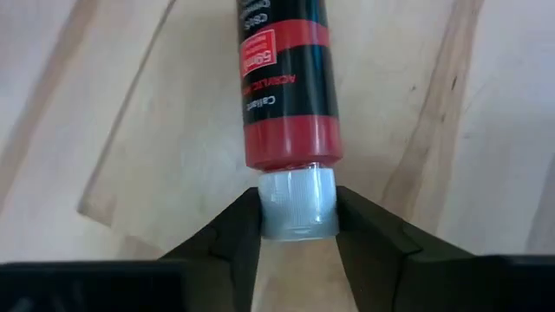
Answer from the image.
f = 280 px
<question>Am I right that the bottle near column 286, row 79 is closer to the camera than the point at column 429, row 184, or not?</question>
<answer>yes</answer>
